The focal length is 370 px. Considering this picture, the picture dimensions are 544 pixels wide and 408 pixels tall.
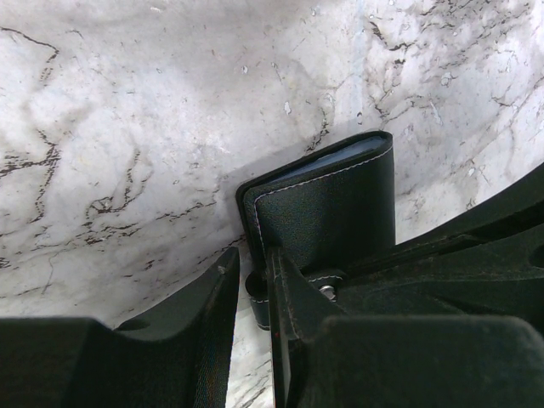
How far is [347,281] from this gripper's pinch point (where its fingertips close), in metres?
0.04

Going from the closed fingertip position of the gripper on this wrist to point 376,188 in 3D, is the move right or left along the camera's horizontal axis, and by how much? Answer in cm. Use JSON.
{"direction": "right", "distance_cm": 5.3}

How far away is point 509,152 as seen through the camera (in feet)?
0.83

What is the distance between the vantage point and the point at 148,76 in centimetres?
11.4

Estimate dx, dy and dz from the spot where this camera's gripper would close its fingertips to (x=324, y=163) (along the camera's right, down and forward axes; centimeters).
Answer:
(2.9, -3.7, 0.3)

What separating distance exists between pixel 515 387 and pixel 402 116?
16.9 centimetres

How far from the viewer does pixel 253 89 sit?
0.441 feet

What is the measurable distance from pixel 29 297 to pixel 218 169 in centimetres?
7.6

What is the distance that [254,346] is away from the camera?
0.18 meters

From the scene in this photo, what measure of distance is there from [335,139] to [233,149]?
0.165 feet

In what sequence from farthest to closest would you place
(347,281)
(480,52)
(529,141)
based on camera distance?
(529,141) → (480,52) → (347,281)

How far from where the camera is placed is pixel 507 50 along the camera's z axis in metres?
0.21

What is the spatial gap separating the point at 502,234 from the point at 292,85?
0.09 m

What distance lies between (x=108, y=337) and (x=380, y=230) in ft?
0.49

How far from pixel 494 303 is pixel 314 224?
0.07 m

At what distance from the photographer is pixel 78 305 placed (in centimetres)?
12.7

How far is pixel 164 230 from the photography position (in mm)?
135

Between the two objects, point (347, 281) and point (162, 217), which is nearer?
point (162, 217)

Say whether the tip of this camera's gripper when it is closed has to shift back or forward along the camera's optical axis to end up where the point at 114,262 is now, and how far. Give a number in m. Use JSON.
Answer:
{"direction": "back", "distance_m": 0.020}

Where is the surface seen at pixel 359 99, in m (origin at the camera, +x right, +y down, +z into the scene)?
(0.039, -0.046, 0.163)

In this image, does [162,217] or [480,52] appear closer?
[162,217]

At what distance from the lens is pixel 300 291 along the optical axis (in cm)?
9.5

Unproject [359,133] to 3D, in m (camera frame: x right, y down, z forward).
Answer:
(0.040, -0.032, 0.170)

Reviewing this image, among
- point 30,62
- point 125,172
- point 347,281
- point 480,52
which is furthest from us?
point 480,52

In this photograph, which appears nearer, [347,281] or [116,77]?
[116,77]

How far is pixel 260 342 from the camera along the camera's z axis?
7.29 inches

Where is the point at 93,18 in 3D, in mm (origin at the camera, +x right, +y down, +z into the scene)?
(-49, -51, 101)
